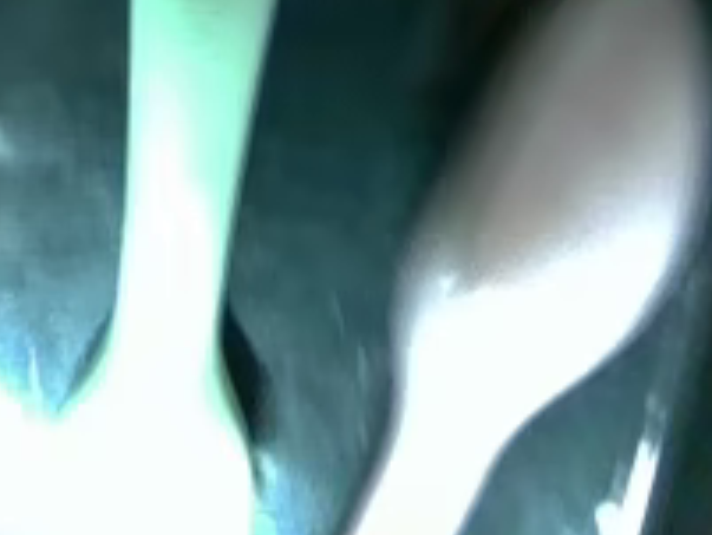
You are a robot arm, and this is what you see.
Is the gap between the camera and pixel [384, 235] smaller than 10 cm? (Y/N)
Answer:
N
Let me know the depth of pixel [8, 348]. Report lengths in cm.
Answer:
13.4 cm.
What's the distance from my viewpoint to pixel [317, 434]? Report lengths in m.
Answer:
It's 0.140 m away.
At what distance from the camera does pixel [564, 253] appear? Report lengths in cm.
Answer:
Close to 12.6 cm.
